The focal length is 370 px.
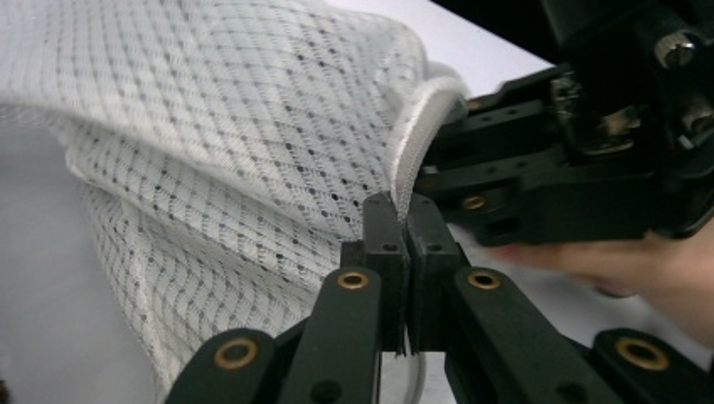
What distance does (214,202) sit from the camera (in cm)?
13.2

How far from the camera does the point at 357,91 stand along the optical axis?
14.6 centimetres

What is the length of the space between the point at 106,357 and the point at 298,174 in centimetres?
10.7

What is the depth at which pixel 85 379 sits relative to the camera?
0.138 meters

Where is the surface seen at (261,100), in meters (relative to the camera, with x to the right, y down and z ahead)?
(-0.035, -0.037, 0.133)

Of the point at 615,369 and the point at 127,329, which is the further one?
the point at 127,329

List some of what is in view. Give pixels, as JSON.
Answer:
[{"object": "white mesh bag", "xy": [219, 152]}]

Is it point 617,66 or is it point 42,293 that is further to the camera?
point 42,293

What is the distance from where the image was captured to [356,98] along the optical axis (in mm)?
145

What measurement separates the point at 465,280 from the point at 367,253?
0.068 feet

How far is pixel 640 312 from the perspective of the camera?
0.195 metres

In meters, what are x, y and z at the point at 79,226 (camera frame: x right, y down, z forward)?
(-0.135, 0.012, 0.177)

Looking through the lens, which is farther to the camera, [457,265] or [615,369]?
[457,265]

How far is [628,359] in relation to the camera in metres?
0.055

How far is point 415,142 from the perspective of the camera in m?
0.127

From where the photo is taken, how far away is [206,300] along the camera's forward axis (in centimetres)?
13.9

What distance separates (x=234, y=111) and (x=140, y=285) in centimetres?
7.8

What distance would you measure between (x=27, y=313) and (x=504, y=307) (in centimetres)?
18.5
